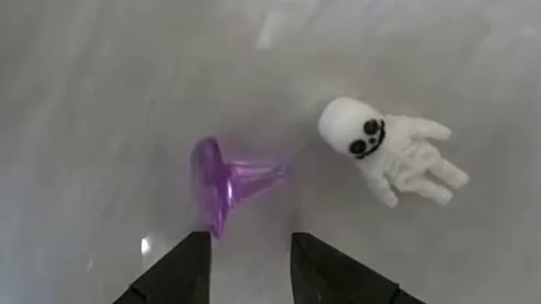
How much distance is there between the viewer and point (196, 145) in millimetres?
96

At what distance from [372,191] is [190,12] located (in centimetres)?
5.9

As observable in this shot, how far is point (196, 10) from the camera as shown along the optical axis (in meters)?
0.085

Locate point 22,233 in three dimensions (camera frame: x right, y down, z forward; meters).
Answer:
(-0.057, 0.019, 0.094)

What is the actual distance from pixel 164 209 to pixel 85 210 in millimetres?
18

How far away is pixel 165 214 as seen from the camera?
0.101 metres

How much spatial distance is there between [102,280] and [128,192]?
26 millimetres

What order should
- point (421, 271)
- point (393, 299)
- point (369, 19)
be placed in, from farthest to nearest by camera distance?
point (421, 271), point (369, 19), point (393, 299)

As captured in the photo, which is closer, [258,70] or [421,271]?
[258,70]

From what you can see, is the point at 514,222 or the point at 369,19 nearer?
the point at 369,19

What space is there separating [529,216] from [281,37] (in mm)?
84

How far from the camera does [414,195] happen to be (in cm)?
11.4

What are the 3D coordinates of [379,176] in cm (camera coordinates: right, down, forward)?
(2.3, 0.5, 10.0)

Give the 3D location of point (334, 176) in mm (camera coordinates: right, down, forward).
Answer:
(15, 6, 106)

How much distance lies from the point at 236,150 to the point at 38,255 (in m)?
0.053

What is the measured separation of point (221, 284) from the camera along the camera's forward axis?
0.112 meters

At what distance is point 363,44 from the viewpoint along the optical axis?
0.096 metres

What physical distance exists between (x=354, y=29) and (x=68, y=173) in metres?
0.068

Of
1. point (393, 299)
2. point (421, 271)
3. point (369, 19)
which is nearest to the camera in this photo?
point (393, 299)

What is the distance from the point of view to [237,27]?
0.291 feet

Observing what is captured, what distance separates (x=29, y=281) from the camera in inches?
3.91

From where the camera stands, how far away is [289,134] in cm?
10.0

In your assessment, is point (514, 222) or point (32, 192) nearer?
point (32, 192)
